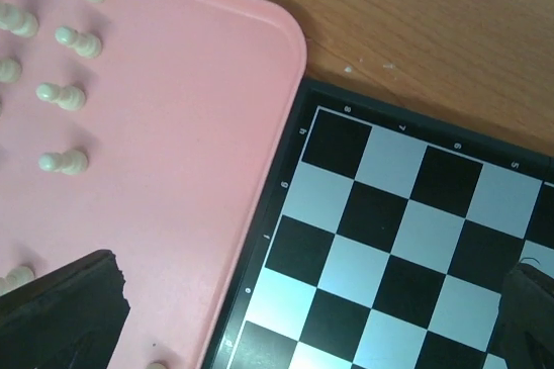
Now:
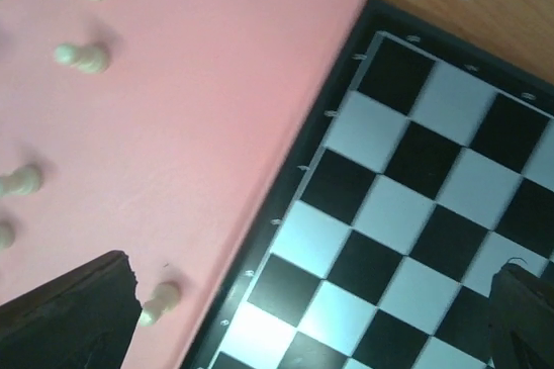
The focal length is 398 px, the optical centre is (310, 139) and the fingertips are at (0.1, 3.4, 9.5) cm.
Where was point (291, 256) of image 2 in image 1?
[265, 322]
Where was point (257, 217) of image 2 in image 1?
[230, 289]
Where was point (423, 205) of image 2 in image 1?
[380, 258]
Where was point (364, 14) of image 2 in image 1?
[299, 94]
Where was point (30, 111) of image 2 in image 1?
[22, 215]
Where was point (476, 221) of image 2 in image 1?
[431, 268]
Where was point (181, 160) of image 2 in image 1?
[159, 242]
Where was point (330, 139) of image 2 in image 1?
[286, 207]
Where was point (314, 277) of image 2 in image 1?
[290, 340]
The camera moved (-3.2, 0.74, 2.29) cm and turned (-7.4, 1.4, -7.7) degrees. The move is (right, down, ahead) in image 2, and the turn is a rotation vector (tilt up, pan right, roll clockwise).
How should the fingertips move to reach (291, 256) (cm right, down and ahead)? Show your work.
Match in image 1: (265, 322)
Lens distortion: small
Without the rotation = (265, 322) rotated by (7.4, -1.4, 7.7) degrees = (238, 256)
Disparity in x = 238 − 291 = -53 px
Pixels from centre = 238 − 310 = -72 px
Depth = (focal length × move right − pixels from centre × move ahead) / disparity = (398 × (-3.2) − (-72) × 2.29) / (-53) = (-1273.6 − (-164.88)) / (-53) = -1108.72 / (-53) = 20.9 cm
Right of the camera = (x − centre x) × depth / focal length = (291 − 310) × 20.9 / 398 = -1.0 cm
Down from the camera = (y − centre y) × depth / focal length = (256 − 139) × 20.9 / 398 = 6.1 cm
From the fingertips = (right, down, depth) − fingertips = (-1.0, 6.1, 20.9) − (0.1, 3.4, 9.5) = (-1.1, 2.7, 11.4) cm
Would the fingertips close on that exact spot? no
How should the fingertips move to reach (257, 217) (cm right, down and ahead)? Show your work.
Match in image 1: (230, 289)
Lens distortion: small
Without the rotation = (230, 289) rotated by (7.4, -1.4, 7.7) degrees = (208, 221)
Disparity in x = 208 − 257 = -49 px
Pixels from centre = 208 − 310 = -102 px
Depth = (focal length × move right − pixels from centre × move ahead) / disparity = (398 × (-3.2) − (-102) × 2.29) / (-49) = (-1273.6 − (-233.58)) / (-49) = -1040.02 / (-49) = 21.2 cm
Right of the camera = (x − centre x) × depth / focal length = (257 − 310) × 21.2 / 398 = -2.8 cm
Down from the camera = (y − centre y) × depth / focal length = (217 − 139) × 21.2 / 398 = 4.2 cm
From the fingertips = (right, down, depth) − fingertips = (-2.8, 4.2, 21.2) − (0.1, 3.4, 9.5) = (-2.9, 0.8, 11.7) cm
Would the fingertips close on that exact spot? no
